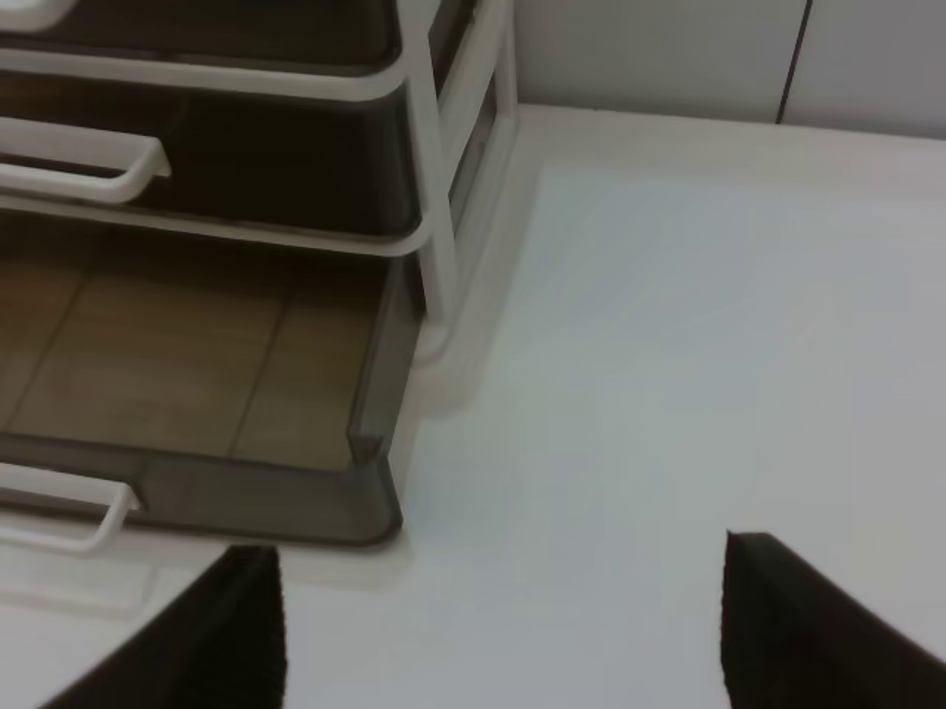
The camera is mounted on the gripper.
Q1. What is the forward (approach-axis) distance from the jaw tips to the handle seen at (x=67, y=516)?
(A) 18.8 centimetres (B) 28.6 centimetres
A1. B

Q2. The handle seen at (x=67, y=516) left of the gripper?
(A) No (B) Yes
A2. B

